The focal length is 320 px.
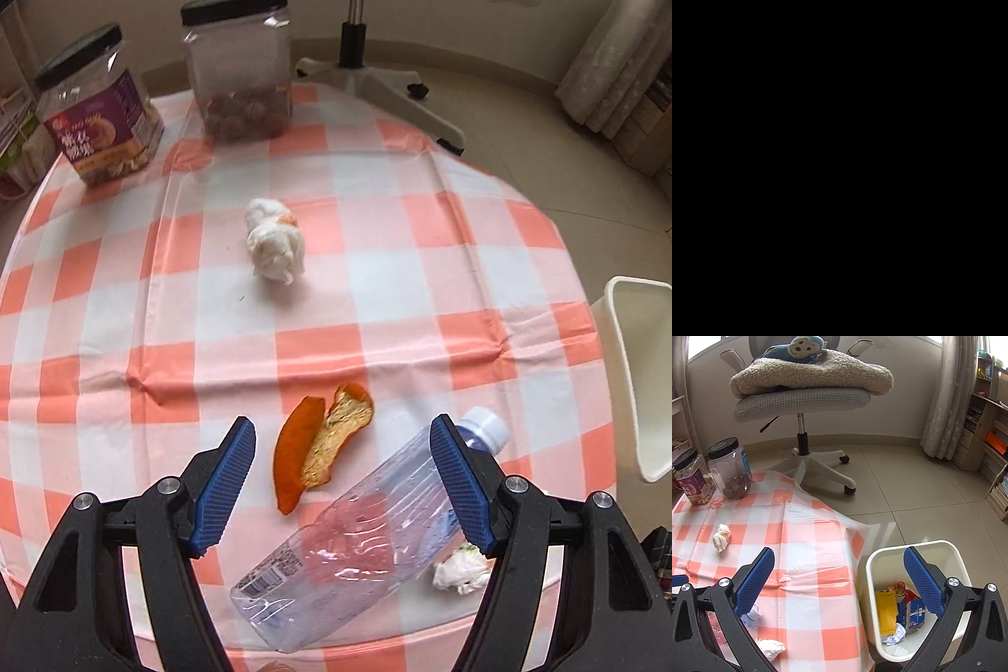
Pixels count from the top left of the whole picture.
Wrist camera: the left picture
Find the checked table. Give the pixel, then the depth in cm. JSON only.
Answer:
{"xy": [401, 320], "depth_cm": 21.4}

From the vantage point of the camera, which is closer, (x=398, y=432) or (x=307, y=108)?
(x=398, y=432)

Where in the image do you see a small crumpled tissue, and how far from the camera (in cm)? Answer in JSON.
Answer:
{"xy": [461, 569], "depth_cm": 13.8}

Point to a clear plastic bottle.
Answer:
(365, 543)

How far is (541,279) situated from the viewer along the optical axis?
0.232 meters

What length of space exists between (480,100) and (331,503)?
3.899 ft

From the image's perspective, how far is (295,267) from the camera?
0.198 meters

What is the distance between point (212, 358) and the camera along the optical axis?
200 millimetres

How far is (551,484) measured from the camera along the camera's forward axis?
178mm

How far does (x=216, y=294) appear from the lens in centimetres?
21.5

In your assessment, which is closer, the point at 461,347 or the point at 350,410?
the point at 350,410

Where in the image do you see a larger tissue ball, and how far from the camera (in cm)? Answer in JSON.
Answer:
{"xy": [275, 249], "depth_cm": 18.6}

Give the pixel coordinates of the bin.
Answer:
[655,373]

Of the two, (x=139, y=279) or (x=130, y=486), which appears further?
(x=139, y=279)

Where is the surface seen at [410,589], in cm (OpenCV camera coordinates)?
(4.7, 16.5, 15.4)

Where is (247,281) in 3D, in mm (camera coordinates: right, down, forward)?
(-64, -39, 219)

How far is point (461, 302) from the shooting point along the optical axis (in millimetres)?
220

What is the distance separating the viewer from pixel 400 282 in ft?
0.736

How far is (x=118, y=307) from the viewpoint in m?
0.208

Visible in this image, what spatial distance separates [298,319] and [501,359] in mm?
147

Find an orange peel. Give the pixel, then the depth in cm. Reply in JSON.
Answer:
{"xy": [321, 447], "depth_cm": 17.8}

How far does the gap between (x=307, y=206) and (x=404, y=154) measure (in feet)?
0.372

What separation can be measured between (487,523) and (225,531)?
0.552 ft
